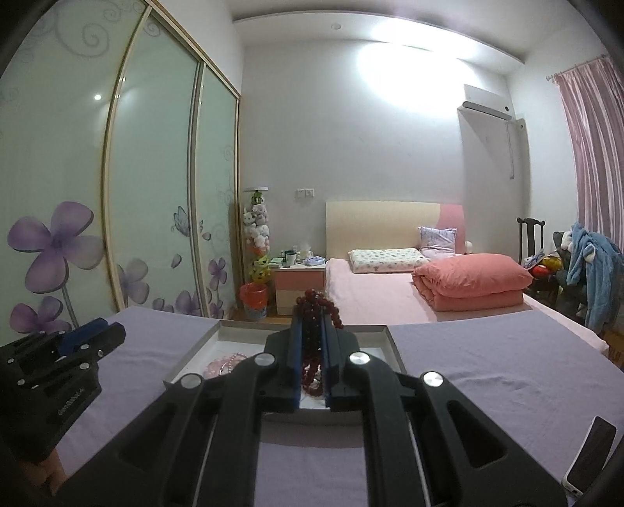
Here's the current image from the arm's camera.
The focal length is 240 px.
**The surface at 205,204 or the surface at 427,182, which one's closer?
[1] the surface at 427,182
[2] the surface at 205,204**
[2] the surface at 205,204

**Measure how far the surface at 249,116 and the surface at 374,256 are from each other.
[1] 6.73 metres
[2] 1.92 metres
[3] 12.62 metres
[4] 3.59 metres**
[2] 1.92 metres

**What is the distance between the camera and the surface at 230,208?
[1] 2.17 metres
[2] 4.25 metres**
[1] 2.17 metres

**Find the distance between the surface at 374,256 and the camera.
[1] 3.53 metres
[2] 2.02 metres**
[2] 2.02 metres

**Determine whether the surface at 272,429 or the surface at 249,116 is closer to the camera.
[1] the surface at 249,116
[2] the surface at 272,429**
[2] the surface at 272,429

**What distance separates the surface at 390,60 from the camera?
[1] 1.16 metres
[2] 3.28 metres
[3] 1.95 metres**
[3] 1.95 metres

**What distance is there between the surface at 272,429 and the surface at 427,182?
[1] 2.50 metres
[2] 1.58 metres**
[1] 2.50 metres

